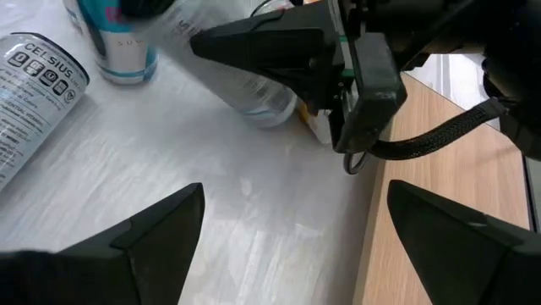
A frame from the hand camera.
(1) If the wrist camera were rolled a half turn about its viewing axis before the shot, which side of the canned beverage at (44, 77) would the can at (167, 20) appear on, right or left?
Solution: left
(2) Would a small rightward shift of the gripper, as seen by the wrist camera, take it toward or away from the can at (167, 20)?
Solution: away from
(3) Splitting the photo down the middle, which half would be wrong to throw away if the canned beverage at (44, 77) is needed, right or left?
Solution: left
